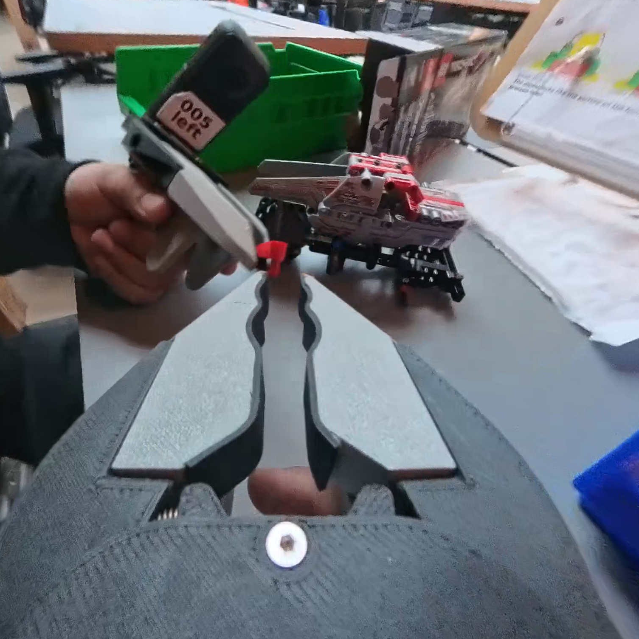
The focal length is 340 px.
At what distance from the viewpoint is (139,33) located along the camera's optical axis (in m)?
0.642

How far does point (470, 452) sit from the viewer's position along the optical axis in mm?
72

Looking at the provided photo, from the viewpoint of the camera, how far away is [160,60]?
44.9cm

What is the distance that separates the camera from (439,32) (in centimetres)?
45.3

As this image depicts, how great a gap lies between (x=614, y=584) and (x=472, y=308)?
0.179m

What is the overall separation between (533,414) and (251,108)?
39.8 centimetres

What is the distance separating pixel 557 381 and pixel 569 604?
0.771 feet

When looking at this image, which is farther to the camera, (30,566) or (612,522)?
(612,522)

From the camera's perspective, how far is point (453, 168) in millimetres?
508

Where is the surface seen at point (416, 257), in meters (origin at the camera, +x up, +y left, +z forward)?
(0.057, -0.085, 0.318)

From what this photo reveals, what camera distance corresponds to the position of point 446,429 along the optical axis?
75 millimetres

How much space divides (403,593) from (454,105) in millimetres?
582

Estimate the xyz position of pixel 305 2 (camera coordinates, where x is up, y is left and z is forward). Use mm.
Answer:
(2677, 133, 2801)

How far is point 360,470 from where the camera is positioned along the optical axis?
69mm

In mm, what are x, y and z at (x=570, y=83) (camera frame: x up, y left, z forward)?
(248, -259, 381)

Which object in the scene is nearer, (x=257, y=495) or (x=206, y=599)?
(x=206, y=599)

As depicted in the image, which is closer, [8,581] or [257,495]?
[8,581]

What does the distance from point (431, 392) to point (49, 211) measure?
0.269m

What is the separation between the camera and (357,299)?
11.32 inches

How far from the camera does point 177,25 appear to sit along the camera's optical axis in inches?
30.43

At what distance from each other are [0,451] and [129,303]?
128 millimetres
